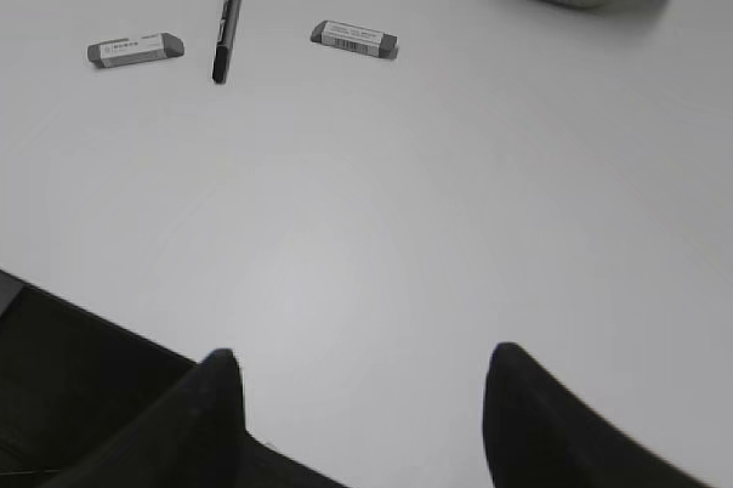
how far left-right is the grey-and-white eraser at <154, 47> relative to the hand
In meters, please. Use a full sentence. The horizontal offset in the image from the tool tip to the grey-and-white eraser at <154, 47> is 0.145 m to the left.
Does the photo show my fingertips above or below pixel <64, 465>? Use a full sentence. In the photo, the fingertips are above pixel <64, 465>.
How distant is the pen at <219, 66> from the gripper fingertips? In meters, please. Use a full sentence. Measured from the fingertips, the pen at <219, 66> is 0.370 m away.
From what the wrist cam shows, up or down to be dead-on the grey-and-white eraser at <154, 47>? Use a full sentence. Seen from the hand camera, aiming at the grey-and-white eraser at <154, 47> calls for a shift up.
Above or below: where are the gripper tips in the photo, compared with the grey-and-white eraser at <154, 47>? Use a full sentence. In the photo, the gripper tips are below the grey-and-white eraser at <154, 47>.
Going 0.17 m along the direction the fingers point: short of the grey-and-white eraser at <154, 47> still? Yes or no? yes
